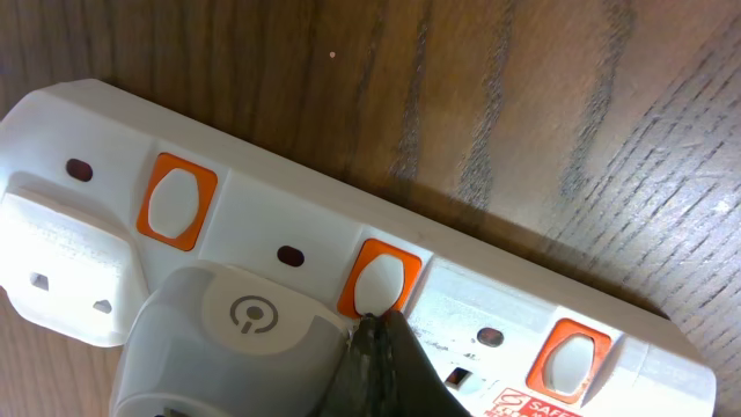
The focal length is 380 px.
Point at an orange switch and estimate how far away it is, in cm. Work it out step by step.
Location: (384, 273)
Edges: (351, 273), (407, 297)
Apparent size = √((407 - 351)² + (297 - 273)²) = 61 px
Actual size ≈ 1.5 cm
Distance = focal length × actual size / apparent size = 380 × 1.5 / 61 = 9.3 cm
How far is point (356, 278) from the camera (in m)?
0.09
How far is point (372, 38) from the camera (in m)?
0.09
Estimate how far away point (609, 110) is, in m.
0.09
